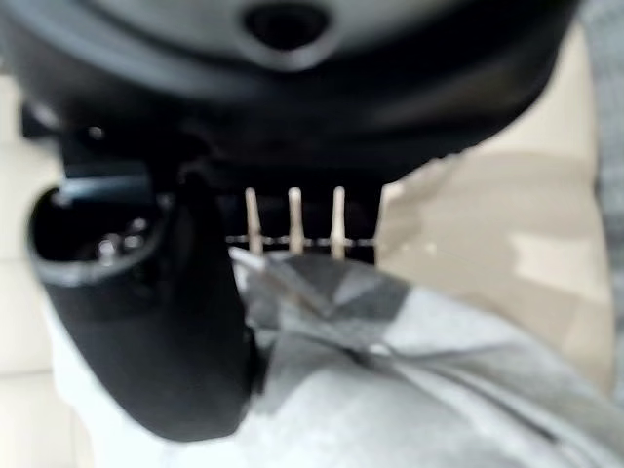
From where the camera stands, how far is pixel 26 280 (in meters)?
0.48

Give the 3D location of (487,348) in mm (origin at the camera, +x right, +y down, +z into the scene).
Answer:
(60, 36, 99)

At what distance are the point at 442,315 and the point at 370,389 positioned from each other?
0.04 metres

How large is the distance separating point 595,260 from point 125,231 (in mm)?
266

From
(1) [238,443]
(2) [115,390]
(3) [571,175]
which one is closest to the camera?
(2) [115,390]

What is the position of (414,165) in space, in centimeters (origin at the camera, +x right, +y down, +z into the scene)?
(2.5, -1.9, 7.0)

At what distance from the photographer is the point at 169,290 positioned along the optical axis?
6.2cm

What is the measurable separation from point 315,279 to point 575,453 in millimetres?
95

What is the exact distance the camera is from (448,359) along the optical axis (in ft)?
0.33

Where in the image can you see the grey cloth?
(409,391)

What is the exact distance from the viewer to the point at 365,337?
0.11 meters

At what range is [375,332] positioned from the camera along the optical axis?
11.2cm

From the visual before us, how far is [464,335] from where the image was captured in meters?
0.10

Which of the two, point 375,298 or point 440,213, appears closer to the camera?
point 375,298

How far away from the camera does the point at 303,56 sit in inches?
1.69

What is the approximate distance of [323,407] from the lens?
3.68 inches

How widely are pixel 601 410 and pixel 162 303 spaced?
13.3 centimetres

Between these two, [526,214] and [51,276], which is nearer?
[51,276]
